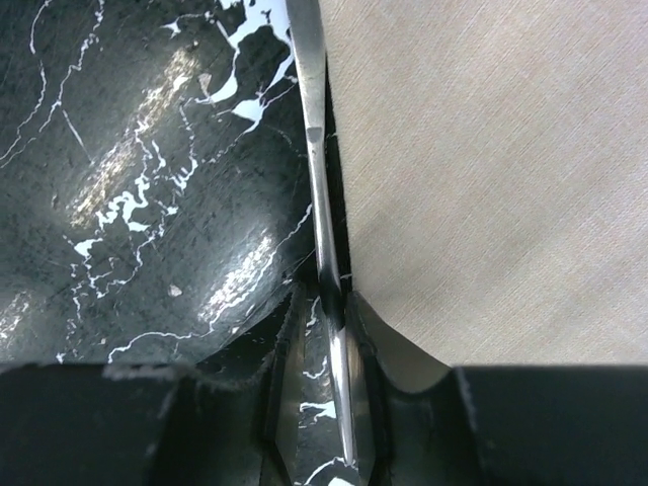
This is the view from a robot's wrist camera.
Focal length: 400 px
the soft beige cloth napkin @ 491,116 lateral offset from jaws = right: 5.5 cm
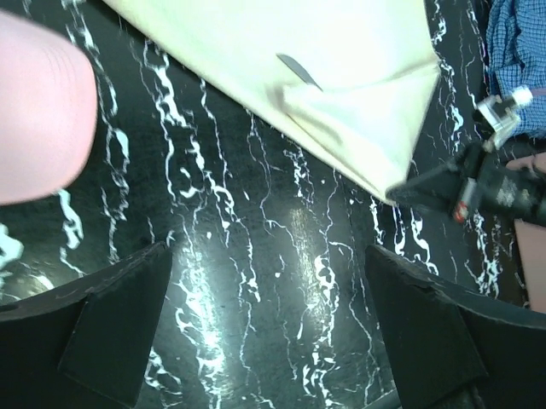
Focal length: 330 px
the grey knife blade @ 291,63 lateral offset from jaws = right: 2.0 cm
